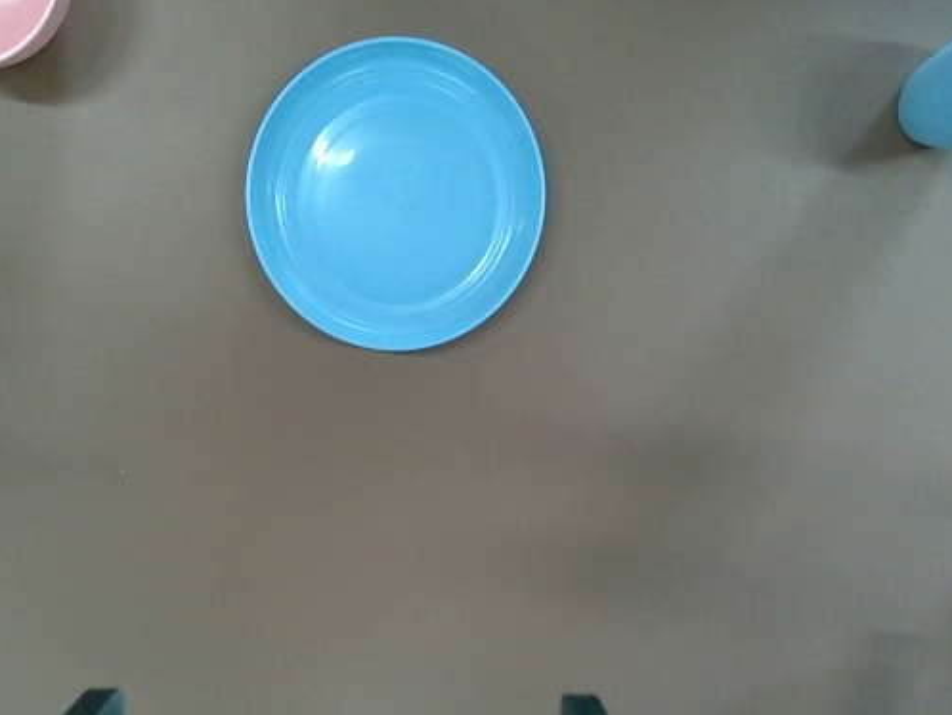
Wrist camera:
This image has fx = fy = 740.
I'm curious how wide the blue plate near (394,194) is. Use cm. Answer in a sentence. The width of the blue plate near (394,194) is 20.3cm.
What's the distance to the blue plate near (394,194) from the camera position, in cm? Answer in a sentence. Seen from the camera, the blue plate near (394,194) lies at a depth of 50.9cm.
